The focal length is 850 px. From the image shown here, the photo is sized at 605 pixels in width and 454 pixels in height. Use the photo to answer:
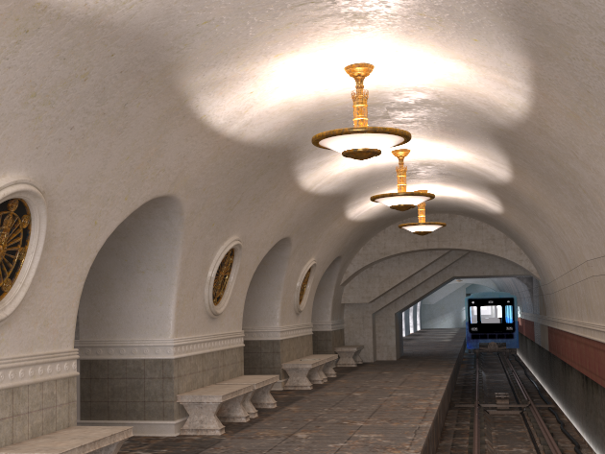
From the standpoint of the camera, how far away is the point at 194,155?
9.21 meters

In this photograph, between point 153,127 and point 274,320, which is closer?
point 153,127

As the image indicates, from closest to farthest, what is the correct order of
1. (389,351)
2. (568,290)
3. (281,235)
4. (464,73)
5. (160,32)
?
(160,32), (464,73), (281,235), (568,290), (389,351)

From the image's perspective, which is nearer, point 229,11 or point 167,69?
point 229,11

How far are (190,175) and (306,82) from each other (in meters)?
1.70

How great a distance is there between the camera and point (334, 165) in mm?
13347

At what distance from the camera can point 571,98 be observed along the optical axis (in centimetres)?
731

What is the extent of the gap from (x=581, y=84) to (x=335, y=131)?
2376mm

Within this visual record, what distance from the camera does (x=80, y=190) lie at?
7512 mm

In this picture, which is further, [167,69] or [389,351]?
[389,351]

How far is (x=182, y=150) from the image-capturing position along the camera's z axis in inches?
349

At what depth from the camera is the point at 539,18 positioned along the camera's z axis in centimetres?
607

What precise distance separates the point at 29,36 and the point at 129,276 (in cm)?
565

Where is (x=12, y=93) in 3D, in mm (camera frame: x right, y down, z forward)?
(-2004, -921, 5848)

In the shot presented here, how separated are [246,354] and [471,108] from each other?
845cm

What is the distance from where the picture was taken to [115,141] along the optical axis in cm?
755

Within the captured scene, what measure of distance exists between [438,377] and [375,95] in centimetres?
1018

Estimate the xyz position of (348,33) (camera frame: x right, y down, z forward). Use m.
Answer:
(0.41, -1.73, 7.65)

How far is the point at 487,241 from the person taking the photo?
2240 centimetres

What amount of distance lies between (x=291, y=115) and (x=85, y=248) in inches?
122

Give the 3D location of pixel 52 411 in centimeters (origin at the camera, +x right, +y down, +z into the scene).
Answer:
(-227, 167, 763)

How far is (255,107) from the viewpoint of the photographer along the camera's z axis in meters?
9.13

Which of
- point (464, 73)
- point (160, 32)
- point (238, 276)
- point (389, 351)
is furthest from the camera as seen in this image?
point (389, 351)
